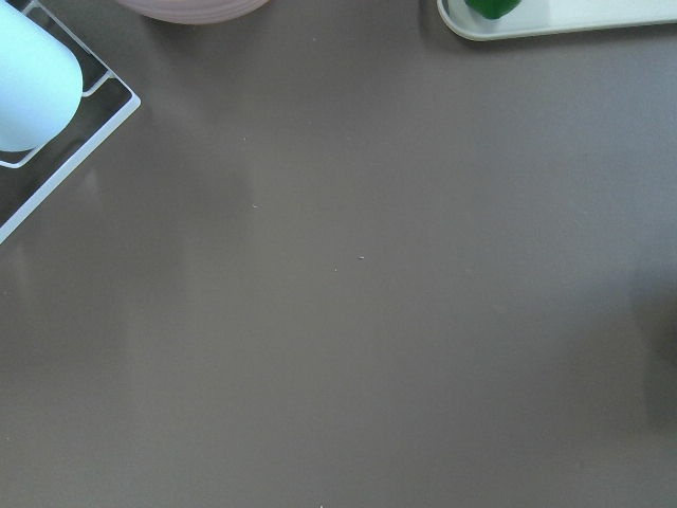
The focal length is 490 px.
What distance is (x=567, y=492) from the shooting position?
0.380m

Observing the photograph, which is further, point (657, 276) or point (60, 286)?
point (657, 276)

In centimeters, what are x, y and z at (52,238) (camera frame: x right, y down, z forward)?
(-21.5, -1.3, 36.8)

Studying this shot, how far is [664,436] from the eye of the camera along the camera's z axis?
386mm

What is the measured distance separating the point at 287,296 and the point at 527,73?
26.0cm

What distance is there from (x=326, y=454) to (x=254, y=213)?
7.53 inches

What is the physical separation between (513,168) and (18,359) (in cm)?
40.4

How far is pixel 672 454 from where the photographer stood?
1.264ft

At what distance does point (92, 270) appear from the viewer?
369 millimetres

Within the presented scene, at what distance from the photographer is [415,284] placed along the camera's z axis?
381 mm

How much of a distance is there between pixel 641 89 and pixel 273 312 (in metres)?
0.346

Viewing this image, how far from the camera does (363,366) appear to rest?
376 millimetres

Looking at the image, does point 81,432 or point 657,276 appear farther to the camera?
point 657,276

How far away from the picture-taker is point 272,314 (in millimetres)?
374

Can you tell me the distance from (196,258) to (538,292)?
0.876 ft

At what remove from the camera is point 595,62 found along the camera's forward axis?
0.395 m

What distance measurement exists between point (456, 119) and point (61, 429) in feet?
1.251

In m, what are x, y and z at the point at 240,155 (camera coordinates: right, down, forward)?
(-0.075, -0.078, 0.378)

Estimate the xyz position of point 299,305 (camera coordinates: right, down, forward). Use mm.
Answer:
(-30, 38, 375)

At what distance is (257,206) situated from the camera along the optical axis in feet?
1.236
